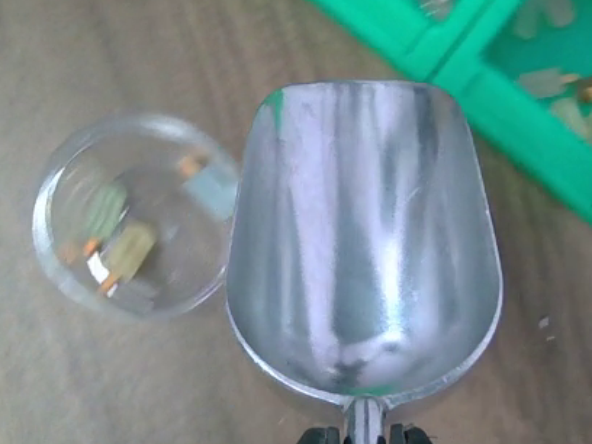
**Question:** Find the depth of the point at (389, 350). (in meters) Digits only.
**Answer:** 0.106

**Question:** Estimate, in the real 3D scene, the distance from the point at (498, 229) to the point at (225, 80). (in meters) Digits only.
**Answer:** 0.167

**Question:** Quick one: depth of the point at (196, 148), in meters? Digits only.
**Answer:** 0.301

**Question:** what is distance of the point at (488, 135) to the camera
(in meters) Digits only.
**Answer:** 0.283

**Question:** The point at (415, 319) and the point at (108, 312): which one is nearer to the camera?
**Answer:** point at (415, 319)

